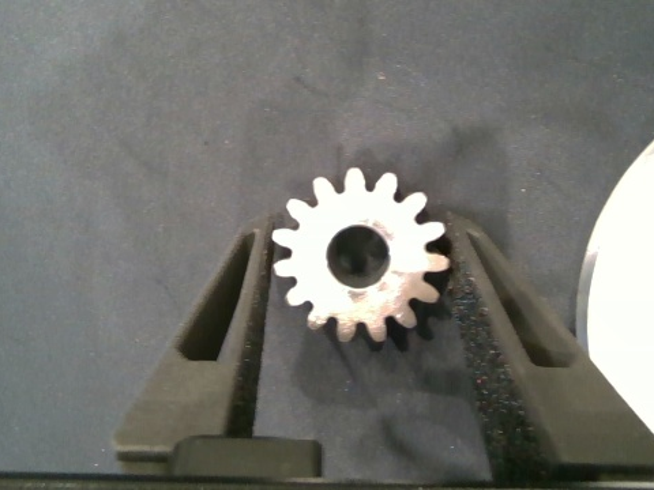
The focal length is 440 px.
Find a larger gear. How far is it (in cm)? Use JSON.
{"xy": [356, 215], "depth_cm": 11.3}
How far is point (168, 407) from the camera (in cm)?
6.9
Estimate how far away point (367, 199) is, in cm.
11.3
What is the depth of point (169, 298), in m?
0.14
